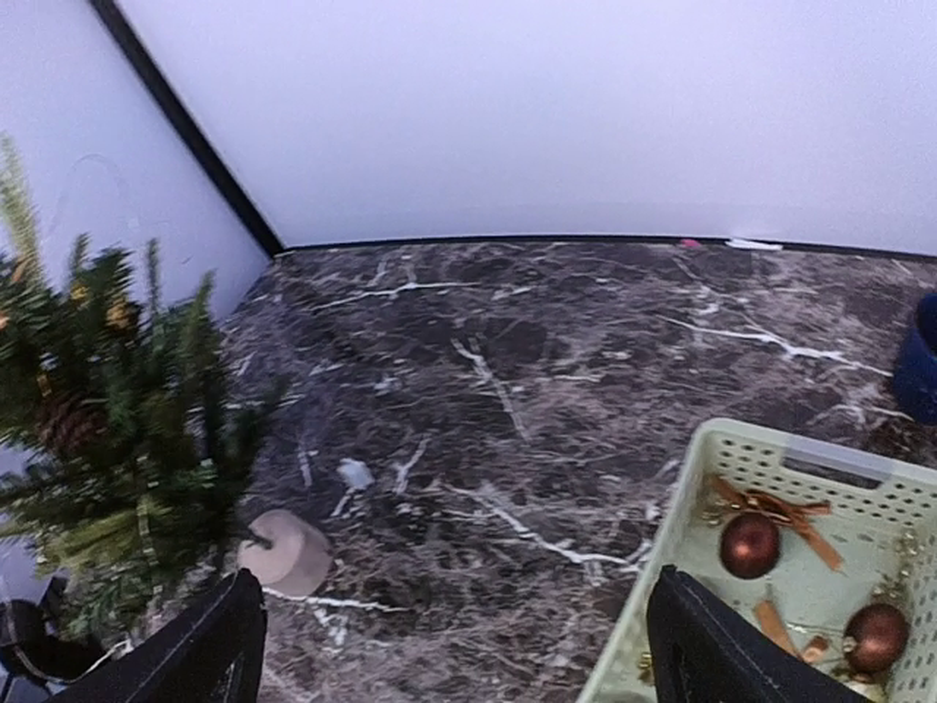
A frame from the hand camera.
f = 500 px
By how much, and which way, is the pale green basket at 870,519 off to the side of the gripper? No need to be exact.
Should be 31 centimeters to the right.
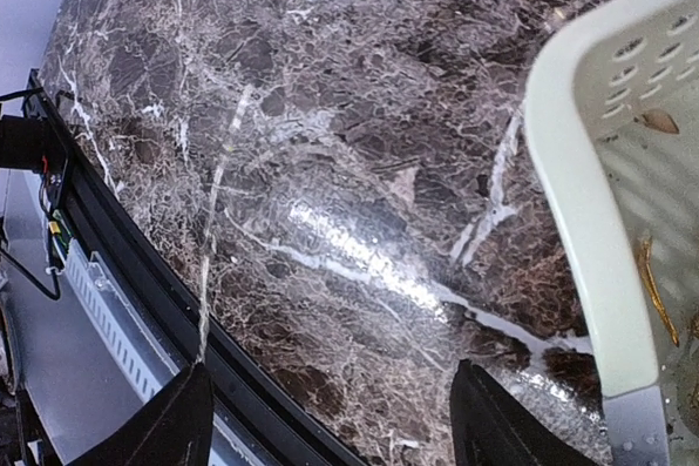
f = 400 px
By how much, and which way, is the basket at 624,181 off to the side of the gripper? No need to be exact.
Should be 10 centimeters to the right.
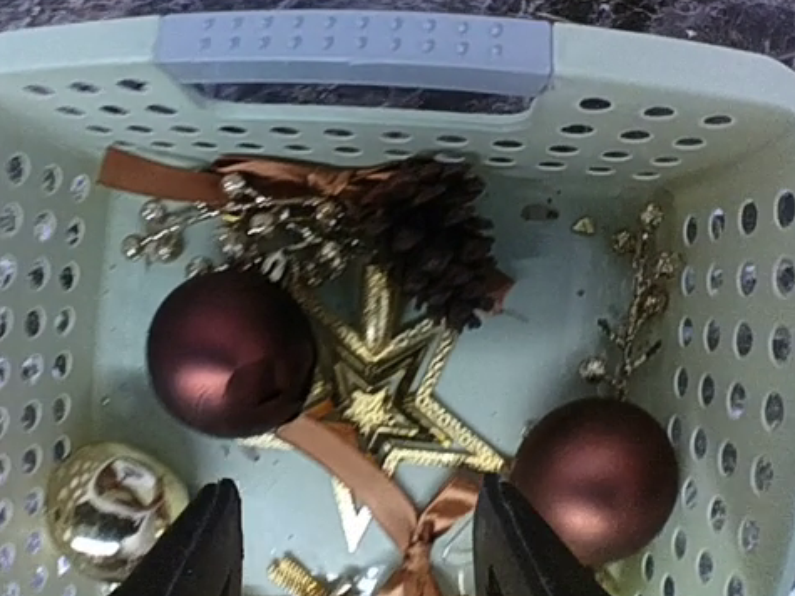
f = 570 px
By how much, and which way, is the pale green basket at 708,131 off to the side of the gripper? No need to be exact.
Should be 8 centimeters to the right.
